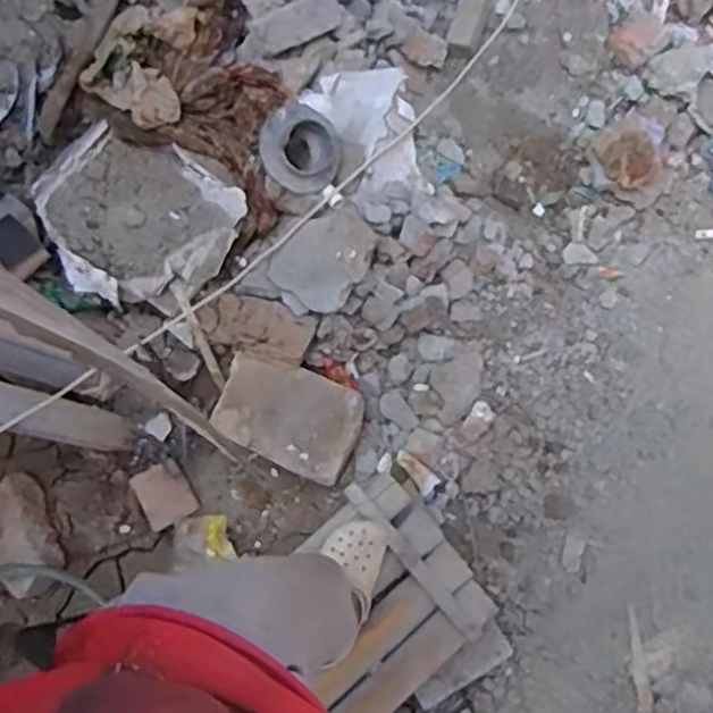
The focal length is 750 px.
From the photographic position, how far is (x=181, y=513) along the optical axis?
169.0 centimetres

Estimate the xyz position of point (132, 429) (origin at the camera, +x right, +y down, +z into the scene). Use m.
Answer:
(-0.520, 0.170, 1.737)

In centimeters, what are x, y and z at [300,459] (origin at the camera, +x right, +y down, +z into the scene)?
(-12.4, 22.6, 164.6)

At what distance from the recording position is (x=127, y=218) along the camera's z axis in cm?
161.1

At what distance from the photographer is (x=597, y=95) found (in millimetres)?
1882

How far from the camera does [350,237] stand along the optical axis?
1.65 metres

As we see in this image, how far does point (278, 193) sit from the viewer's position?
1.67 meters

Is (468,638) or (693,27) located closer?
(468,638)

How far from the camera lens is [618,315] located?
5.859ft

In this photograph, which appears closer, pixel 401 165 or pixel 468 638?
pixel 468 638

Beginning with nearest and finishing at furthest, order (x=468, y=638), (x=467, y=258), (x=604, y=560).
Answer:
(x=468, y=638) → (x=604, y=560) → (x=467, y=258)

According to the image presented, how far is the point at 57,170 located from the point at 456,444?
1063mm

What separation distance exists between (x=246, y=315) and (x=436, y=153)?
64.4 centimetres

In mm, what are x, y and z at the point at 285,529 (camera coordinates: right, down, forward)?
(-162, 396, 1713)

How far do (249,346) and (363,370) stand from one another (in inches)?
10.35

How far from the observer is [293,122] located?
1607 millimetres

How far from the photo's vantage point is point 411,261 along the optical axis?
1.70 m

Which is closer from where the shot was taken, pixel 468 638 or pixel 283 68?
pixel 468 638

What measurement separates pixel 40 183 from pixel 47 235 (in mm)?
115

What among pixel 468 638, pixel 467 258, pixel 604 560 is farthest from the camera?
pixel 467 258

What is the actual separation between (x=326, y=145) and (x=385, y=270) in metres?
0.30

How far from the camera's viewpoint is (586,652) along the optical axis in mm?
1572

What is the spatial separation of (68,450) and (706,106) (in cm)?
176.3
